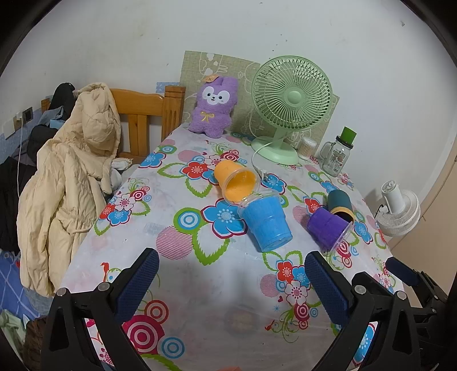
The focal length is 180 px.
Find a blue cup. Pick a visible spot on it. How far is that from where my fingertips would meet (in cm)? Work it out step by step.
Where the fingertips would meet: pixel (229, 244), depth ≈ 13.1 cm
Blue cup: pixel (260, 209), depth ≈ 25.7 cm
Forward = object depth - fingertip depth = 25.7 - 13.1 = 12.6 cm
Right of the fingertips ≈ 4.6 cm
Down from the fingertips ≈ -1.9 cm
Distance = √(forward² + right² + down²) = √(12.6² + 4.6² + (-1.9)²) = 13.5 cm
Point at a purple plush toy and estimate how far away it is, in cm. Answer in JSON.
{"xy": [218, 97], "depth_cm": 48.9}
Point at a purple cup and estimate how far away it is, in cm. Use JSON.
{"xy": [327, 227], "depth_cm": 27.6}
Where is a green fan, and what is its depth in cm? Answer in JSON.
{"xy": [291, 89], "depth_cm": 34.4}
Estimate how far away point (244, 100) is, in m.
0.561
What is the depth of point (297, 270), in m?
0.255
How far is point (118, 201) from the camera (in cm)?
27.4
